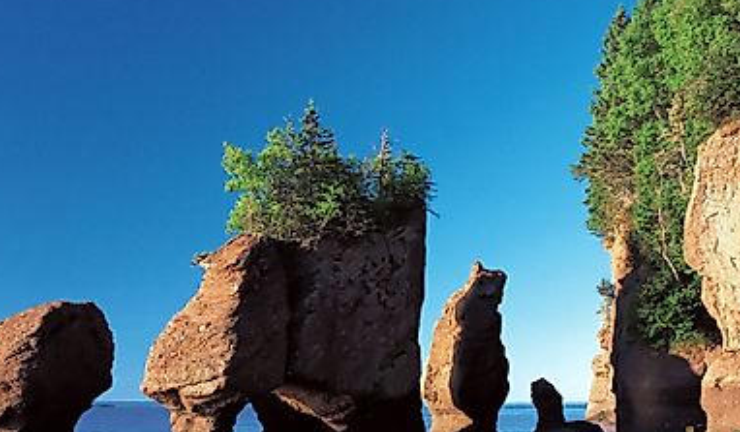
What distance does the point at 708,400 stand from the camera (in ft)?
114

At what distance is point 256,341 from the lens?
110ft

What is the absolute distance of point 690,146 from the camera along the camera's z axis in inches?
1539

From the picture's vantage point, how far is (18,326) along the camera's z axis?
37.8 meters

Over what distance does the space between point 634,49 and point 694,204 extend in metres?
16.6

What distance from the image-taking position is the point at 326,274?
120 feet

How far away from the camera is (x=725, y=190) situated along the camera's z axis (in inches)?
1256

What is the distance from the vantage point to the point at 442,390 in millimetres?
43382

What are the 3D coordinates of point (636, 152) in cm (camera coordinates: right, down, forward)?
(1250, -300, 4511)

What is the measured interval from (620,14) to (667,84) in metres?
14.2

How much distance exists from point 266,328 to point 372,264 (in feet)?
18.5

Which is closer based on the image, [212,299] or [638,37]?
[212,299]

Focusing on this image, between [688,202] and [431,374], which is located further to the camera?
[431,374]

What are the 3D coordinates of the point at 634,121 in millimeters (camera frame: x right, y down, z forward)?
(12746, -4571, 46326)

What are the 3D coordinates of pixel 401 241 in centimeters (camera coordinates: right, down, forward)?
(128, 101, 3851)

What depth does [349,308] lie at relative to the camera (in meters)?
36.4

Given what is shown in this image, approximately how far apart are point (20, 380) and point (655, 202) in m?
26.9

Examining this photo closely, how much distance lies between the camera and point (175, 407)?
3489 centimetres

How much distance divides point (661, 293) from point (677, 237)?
7.95ft

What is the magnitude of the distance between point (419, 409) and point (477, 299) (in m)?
6.18
